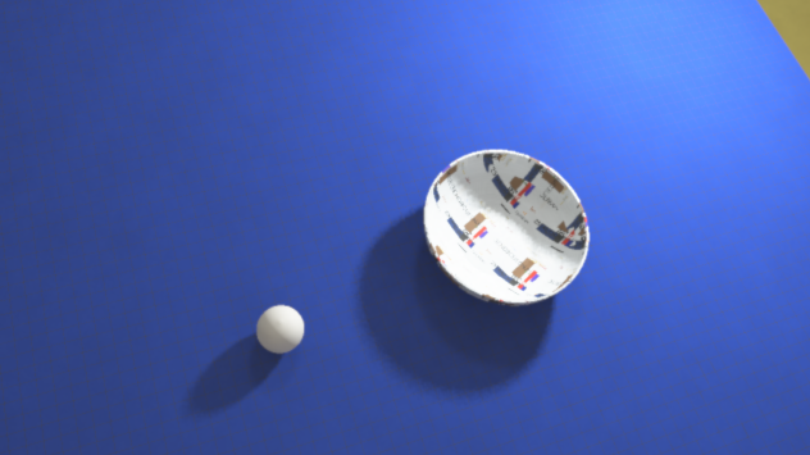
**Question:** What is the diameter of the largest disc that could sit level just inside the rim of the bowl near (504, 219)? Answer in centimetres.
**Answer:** about 15 centimeters

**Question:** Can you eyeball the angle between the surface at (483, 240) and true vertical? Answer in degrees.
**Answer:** about 90°

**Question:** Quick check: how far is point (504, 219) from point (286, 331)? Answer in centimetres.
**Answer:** about 25 centimeters

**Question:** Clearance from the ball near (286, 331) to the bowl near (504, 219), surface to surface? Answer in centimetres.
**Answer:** about 13 centimeters

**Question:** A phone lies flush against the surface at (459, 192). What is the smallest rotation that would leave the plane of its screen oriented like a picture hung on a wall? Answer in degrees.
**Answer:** about 55°

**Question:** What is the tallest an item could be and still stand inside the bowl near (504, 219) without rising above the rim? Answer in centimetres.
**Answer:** about 4 centimeters

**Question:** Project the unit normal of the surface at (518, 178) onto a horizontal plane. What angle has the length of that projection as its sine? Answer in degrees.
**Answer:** about 45°

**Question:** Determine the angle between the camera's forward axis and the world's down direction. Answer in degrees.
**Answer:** about 27°

